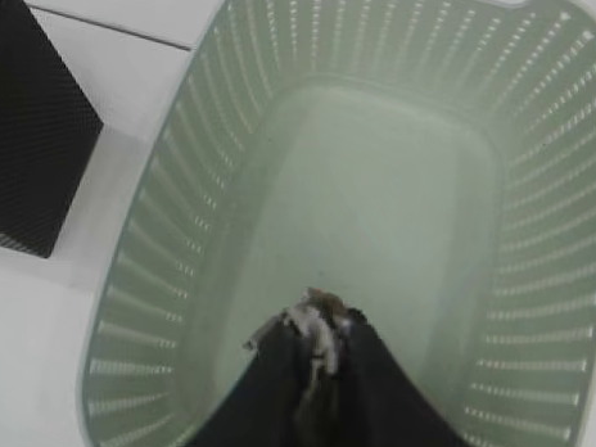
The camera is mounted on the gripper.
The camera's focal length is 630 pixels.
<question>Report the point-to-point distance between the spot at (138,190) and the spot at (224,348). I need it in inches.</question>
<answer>3.8</answer>
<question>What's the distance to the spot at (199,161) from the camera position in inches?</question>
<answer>10.1</answer>
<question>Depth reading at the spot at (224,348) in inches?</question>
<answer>11.0</answer>
